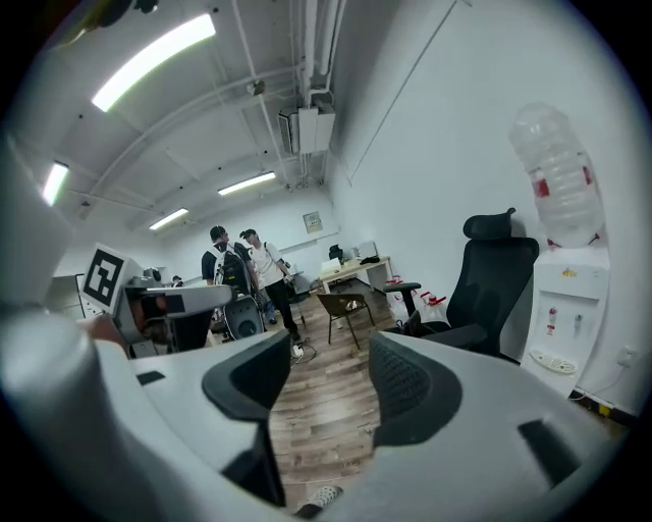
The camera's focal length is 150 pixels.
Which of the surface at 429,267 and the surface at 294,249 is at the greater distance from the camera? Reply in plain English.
The surface at 294,249 is deeper.
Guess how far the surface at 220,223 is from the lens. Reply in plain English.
Around 4.02 m.
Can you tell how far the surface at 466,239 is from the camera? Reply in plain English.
That's 0.82 m.
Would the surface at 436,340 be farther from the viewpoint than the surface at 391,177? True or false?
false
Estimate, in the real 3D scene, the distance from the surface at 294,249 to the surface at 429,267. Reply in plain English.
About 3.58 m.
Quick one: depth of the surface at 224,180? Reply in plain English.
The camera is 3.02 m from the surface at 224,180.
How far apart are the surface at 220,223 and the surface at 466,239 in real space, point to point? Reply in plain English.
About 5.31 m, straight-line.
